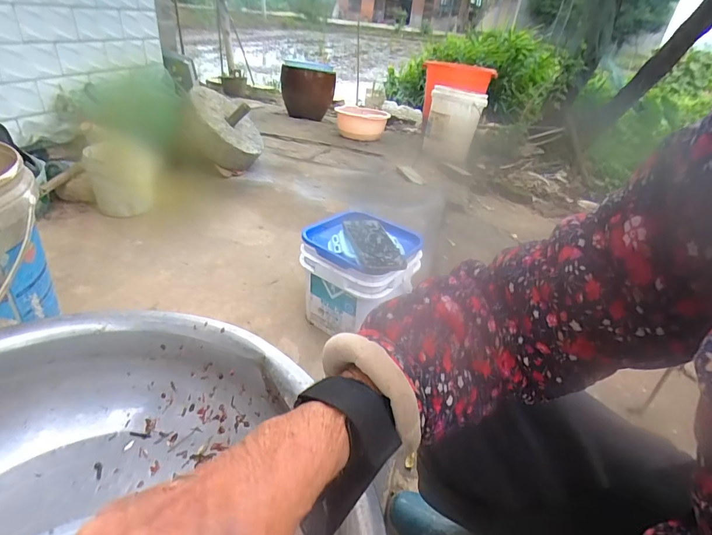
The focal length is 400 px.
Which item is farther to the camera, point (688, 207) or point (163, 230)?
point (163, 230)

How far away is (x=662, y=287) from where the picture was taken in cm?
20.0

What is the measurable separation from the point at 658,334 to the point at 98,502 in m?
0.656

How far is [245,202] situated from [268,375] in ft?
3.035

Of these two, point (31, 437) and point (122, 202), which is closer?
point (31, 437)

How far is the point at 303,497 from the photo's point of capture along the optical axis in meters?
0.179

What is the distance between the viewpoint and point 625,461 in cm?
32.4

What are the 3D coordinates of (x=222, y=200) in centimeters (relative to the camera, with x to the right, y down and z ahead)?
(-45.6, -22.8, 137.0)

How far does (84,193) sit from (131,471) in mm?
981

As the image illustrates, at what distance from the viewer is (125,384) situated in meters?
0.615

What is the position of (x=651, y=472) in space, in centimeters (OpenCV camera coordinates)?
(23.4, 16.2, 31.7)

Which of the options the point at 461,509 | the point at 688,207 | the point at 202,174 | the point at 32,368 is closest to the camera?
the point at 688,207

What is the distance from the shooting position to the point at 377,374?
0.740ft

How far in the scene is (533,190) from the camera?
225.6 centimetres

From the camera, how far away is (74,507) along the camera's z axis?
0.529 metres

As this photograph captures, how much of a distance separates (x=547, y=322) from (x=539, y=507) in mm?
177

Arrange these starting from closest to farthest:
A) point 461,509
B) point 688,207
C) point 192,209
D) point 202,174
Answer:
point 688,207, point 461,509, point 192,209, point 202,174

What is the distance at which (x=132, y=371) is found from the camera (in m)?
0.614

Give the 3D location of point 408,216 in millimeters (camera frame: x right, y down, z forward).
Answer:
(191, -184, 1465)

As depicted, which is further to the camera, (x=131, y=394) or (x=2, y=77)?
(x=2, y=77)

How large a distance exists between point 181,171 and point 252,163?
11.14 inches

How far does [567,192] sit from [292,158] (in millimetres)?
1575

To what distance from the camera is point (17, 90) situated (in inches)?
46.36
